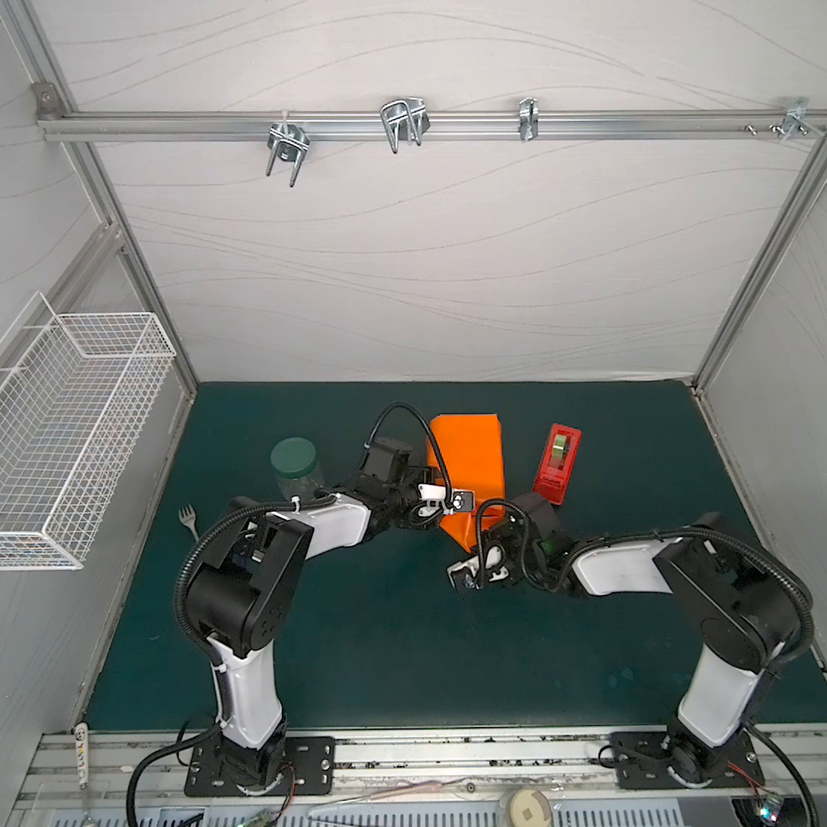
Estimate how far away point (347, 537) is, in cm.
67.9
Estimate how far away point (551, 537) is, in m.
0.775
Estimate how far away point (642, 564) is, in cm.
58.6
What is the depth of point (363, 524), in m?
0.707
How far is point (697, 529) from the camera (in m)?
0.556
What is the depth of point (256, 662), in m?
0.537
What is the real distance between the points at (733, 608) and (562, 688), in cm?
40.7
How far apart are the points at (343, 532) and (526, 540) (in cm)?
26.7
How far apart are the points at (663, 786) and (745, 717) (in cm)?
20.8
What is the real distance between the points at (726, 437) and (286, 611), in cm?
107.0
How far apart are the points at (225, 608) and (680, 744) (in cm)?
57.1
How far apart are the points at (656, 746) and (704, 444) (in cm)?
63.1
